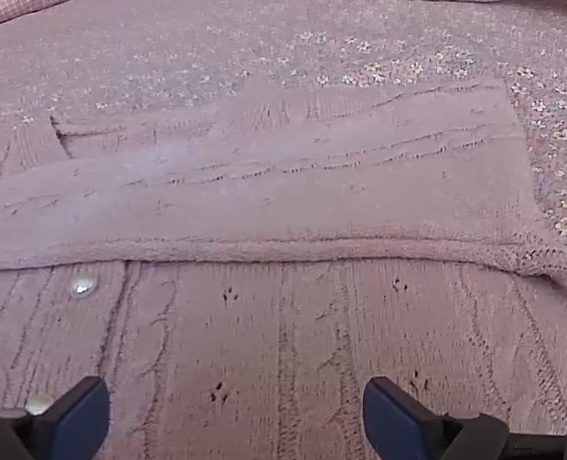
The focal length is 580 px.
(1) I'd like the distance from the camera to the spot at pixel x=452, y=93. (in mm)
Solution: 360 mm.
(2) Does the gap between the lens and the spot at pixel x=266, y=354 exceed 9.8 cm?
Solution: Yes.
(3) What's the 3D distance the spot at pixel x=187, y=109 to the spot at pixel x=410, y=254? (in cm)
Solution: 23.4 cm.
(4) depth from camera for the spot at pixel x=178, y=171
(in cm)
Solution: 33.3 cm.
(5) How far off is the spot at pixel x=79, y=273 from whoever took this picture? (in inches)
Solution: 10.3 in.
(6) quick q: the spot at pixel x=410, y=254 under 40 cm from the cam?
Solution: Yes.
